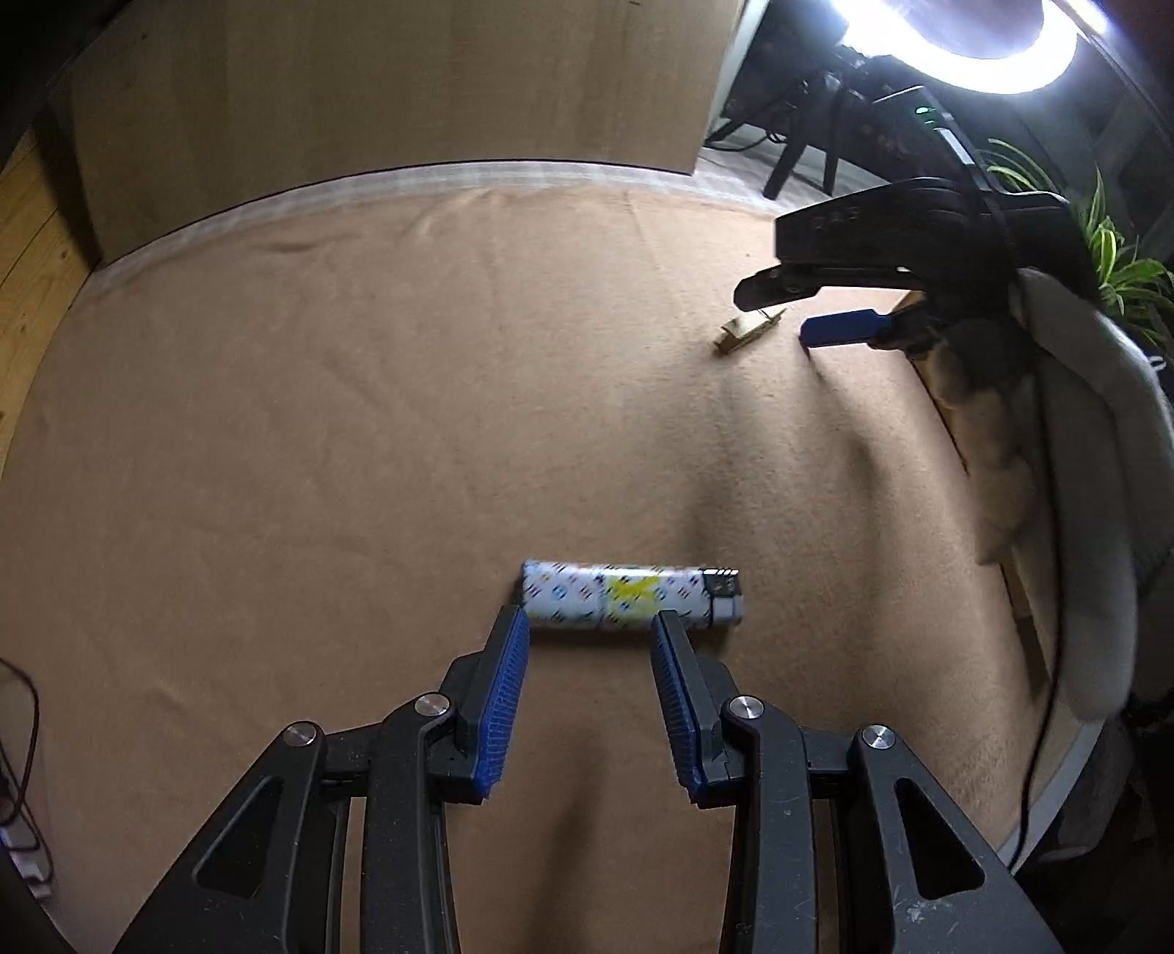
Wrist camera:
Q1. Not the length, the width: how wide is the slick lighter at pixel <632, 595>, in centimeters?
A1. 2.2cm

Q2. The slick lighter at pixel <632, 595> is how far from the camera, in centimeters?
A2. 15.3cm

